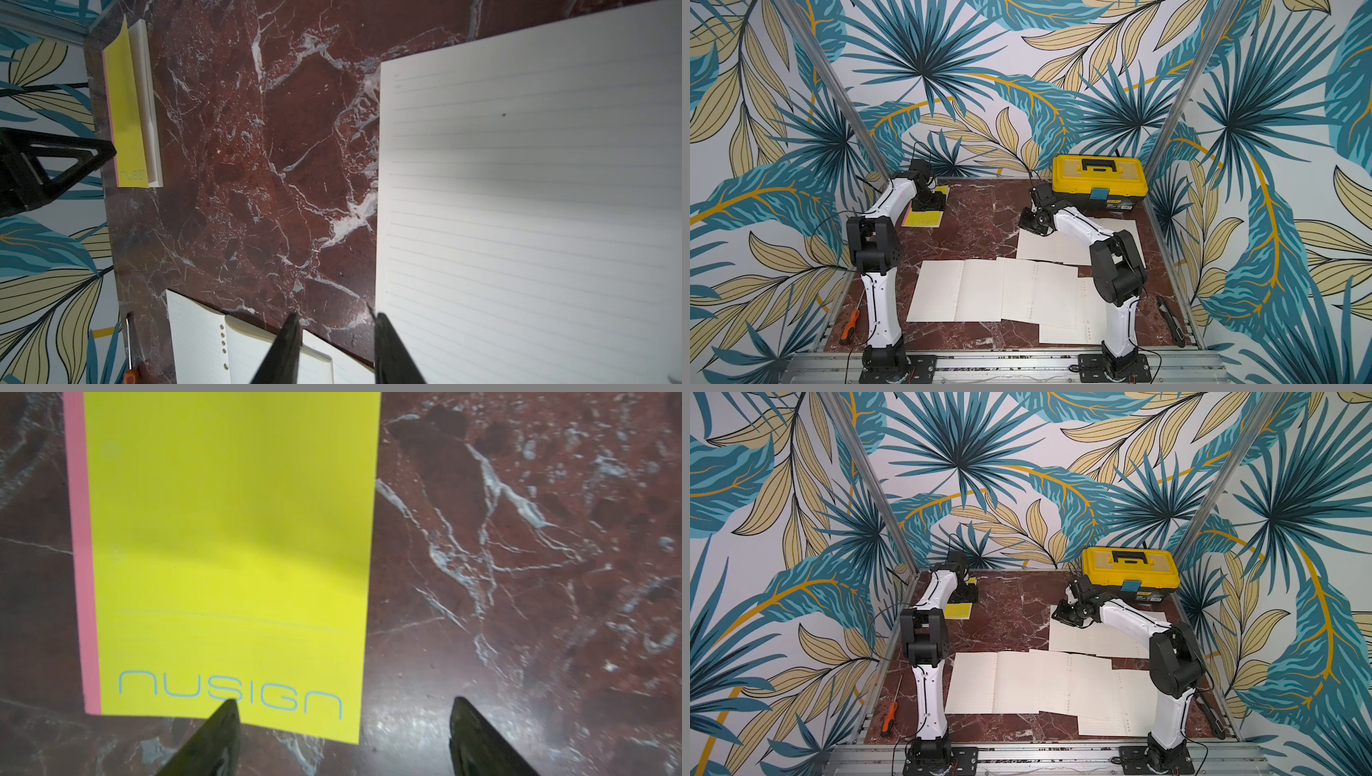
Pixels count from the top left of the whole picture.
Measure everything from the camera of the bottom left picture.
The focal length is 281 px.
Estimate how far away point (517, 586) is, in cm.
14.8
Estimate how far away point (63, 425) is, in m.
0.141
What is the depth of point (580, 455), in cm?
14.0
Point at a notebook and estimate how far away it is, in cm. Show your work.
Position in the image: (225, 495)
Edges: (71, 521), (371, 521)
Size in pixels = 371 - 71 = 300 px
True size ≈ 15.6 cm
Distance = focal length × true size / size in pixels = 281 × 15.6 / 300 = 14.6 cm
